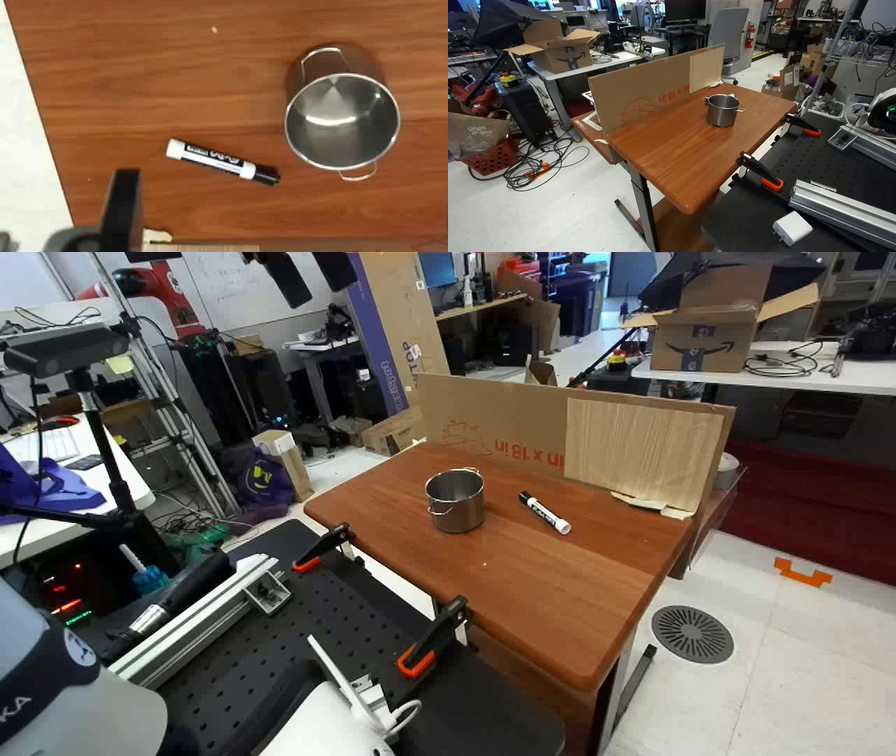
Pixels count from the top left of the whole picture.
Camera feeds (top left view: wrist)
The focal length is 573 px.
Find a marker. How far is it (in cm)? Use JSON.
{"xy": [222, 160], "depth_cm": 59.0}
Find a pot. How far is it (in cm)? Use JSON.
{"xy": [342, 123], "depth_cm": 55.4}
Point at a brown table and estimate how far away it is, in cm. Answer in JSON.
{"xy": [138, 66], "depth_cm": 55.1}
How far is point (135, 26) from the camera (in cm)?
52.7
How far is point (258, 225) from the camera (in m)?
0.660
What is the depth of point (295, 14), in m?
0.507
